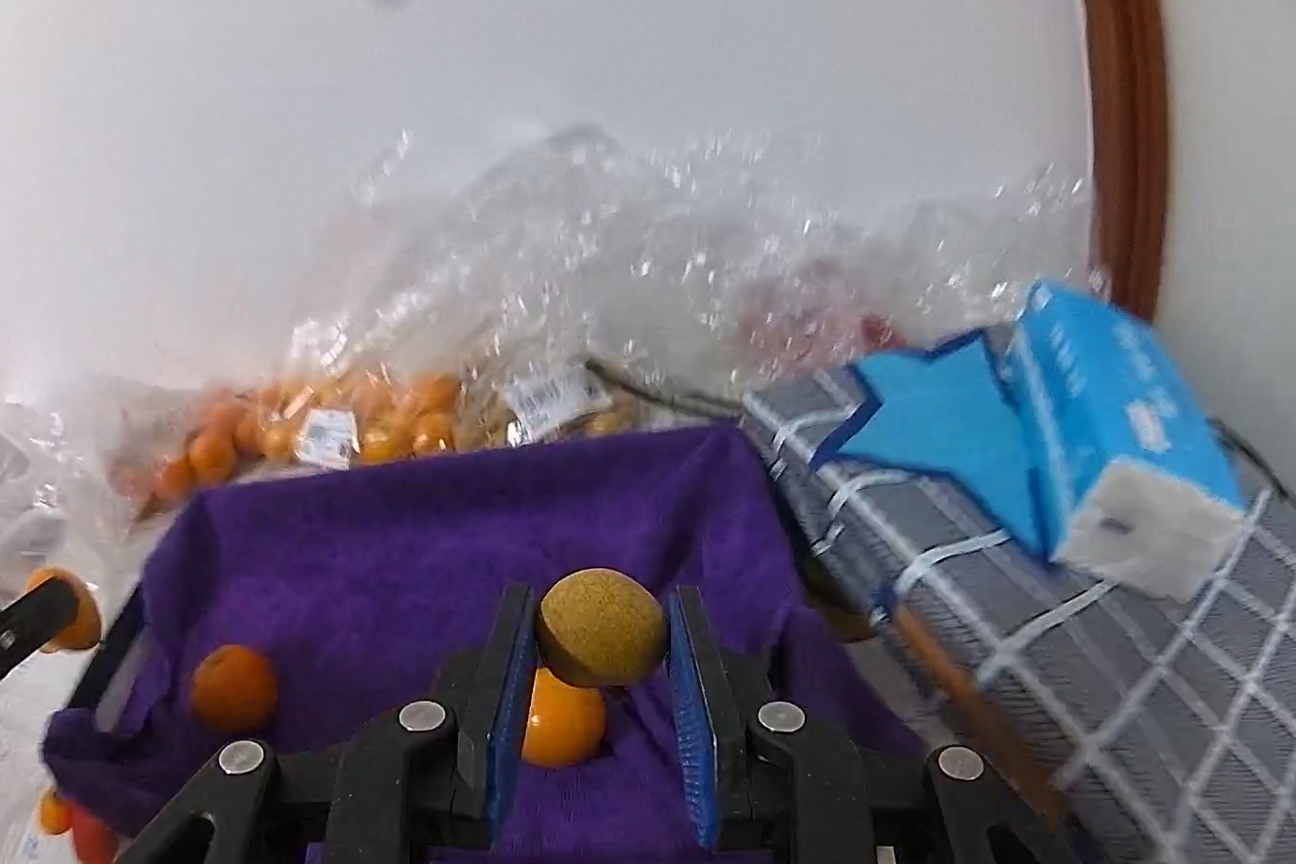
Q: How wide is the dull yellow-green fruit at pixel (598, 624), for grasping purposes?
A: 24mm.
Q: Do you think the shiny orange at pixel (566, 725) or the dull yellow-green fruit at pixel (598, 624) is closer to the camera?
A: The dull yellow-green fruit.
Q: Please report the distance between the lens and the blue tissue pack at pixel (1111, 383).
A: 174mm.
